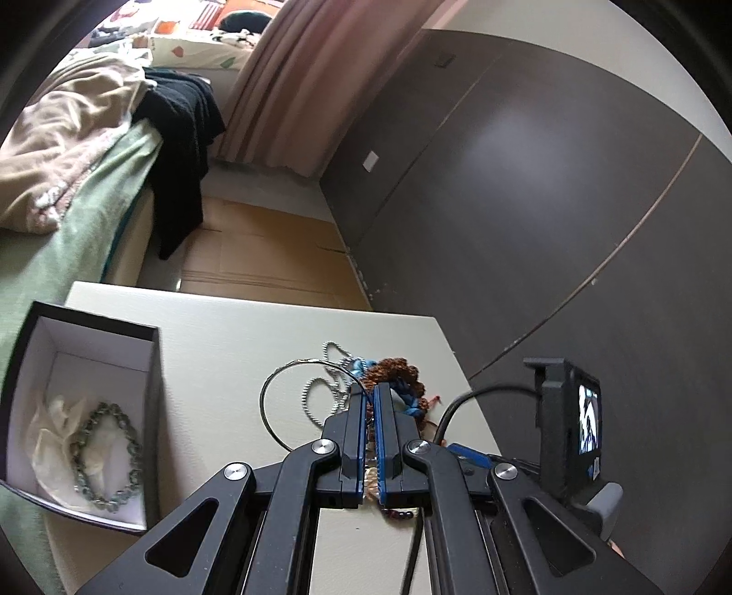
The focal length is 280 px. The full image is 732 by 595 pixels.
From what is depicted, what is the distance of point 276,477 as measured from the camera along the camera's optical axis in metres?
0.067

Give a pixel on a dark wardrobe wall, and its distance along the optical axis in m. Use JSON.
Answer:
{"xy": [549, 206], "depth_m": 0.544}

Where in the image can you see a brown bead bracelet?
(394,371)

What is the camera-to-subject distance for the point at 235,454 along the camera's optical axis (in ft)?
0.529

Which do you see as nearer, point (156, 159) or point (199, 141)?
point (156, 159)

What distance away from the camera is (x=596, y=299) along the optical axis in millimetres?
455

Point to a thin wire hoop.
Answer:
[270,398]

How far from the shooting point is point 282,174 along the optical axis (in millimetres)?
1413

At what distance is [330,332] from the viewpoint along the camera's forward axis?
0.280 metres

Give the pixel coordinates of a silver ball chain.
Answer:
[306, 397]

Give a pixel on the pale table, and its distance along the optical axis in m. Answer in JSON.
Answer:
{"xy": [220, 330], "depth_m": 0.214}

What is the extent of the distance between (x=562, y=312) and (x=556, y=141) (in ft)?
1.490

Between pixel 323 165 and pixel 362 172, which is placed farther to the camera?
pixel 323 165

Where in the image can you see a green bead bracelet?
(110, 458)

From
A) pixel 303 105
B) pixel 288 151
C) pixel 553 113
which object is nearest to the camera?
pixel 553 113

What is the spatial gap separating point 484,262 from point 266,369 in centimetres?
65.2

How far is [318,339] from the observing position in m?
0.266

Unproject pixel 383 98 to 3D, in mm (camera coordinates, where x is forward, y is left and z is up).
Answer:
(1093, -77, 1100)

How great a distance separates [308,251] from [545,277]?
0.866m

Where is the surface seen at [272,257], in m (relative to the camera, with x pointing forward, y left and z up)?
(0.968, 0.347, 0.220)

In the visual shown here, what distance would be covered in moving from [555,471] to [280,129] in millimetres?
1553

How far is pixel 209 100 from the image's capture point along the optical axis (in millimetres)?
645

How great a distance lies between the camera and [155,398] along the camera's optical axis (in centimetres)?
13.2
